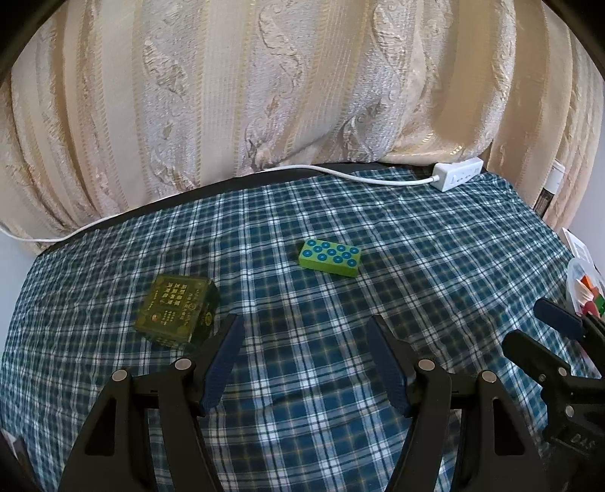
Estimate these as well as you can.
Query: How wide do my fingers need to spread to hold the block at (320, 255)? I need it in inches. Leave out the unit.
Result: 1.3
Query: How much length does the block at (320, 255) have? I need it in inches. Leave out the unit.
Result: 2.4
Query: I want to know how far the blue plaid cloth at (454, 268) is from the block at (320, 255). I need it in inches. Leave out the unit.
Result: 6.3
